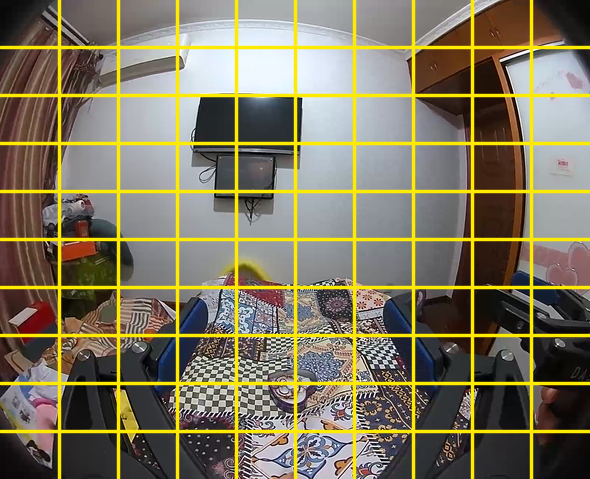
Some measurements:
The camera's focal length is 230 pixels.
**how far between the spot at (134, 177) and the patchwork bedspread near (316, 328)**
1.61 m

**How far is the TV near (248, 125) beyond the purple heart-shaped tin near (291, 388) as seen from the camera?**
1.00 m

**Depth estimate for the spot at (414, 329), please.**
0.09 m

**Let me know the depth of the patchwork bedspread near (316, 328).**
0.68 m

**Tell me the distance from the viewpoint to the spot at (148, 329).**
0.79 m

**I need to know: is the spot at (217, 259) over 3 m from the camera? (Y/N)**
N

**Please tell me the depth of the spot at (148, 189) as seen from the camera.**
1.38 m

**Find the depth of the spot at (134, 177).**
1.34 m

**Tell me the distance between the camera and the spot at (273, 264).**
1.65 m

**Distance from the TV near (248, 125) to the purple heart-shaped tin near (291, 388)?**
1.50 m

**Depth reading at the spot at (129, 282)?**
1.45 m

